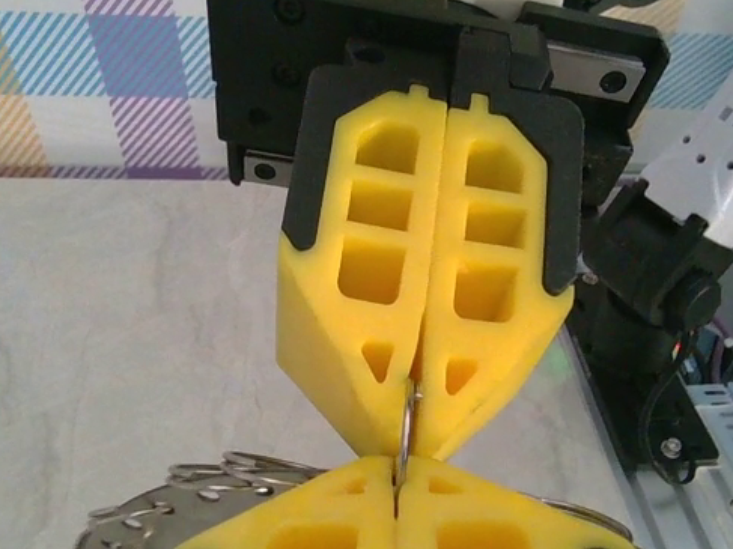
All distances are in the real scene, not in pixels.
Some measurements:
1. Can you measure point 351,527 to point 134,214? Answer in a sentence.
The actual distance between point 351,527 and point 134,214 is close to 59.7 centimeters.
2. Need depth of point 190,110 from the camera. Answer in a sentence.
Point 190,110 appears at a camera distance of 66.6 centimeters.
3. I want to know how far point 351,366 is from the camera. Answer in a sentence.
The range from the camera to point 351,366 is 9.0 centimeters.
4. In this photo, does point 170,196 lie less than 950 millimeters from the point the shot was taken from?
Yes
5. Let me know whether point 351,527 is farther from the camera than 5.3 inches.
No
